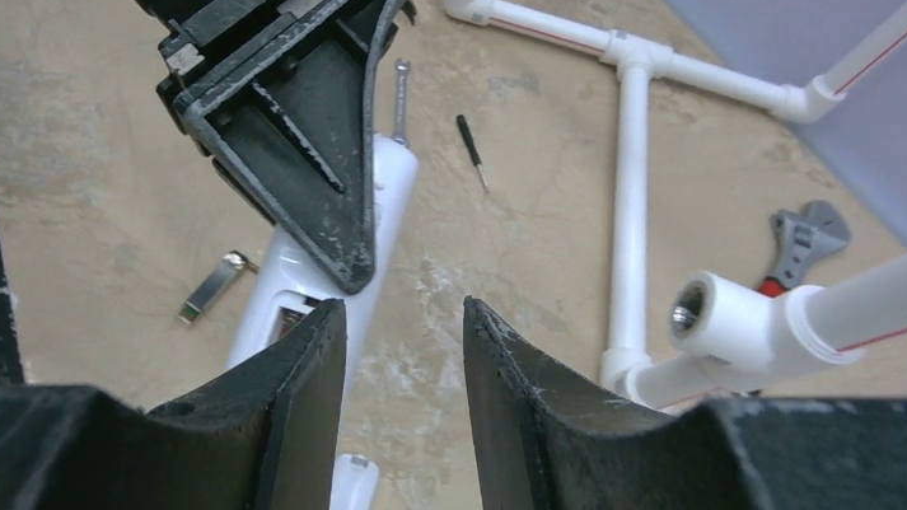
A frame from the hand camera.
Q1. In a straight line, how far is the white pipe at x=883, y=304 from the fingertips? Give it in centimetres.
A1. 17.3

